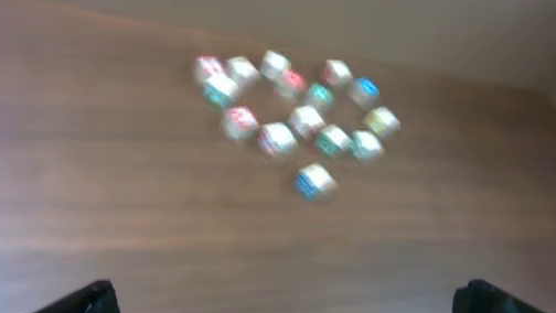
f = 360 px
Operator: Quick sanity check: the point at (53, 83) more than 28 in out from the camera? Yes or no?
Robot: No
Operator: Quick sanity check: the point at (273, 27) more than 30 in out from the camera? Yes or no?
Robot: No
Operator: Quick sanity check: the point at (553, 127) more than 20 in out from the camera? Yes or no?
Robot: Yes
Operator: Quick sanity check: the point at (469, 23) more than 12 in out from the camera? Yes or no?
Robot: Yes
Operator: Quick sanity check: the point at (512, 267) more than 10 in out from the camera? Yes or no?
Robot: Yes
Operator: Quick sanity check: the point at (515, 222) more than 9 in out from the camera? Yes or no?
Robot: Yes
